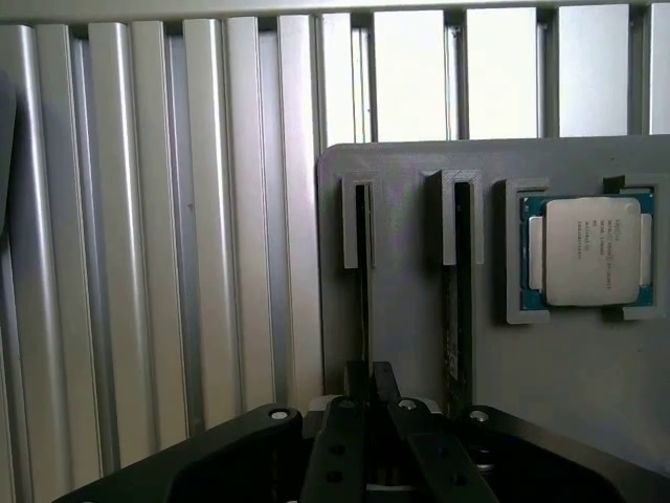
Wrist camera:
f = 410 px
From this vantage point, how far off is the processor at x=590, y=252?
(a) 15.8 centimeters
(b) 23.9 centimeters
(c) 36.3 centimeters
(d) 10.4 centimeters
a
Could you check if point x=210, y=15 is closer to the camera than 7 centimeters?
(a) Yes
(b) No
b
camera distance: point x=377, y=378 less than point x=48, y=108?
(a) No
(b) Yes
b
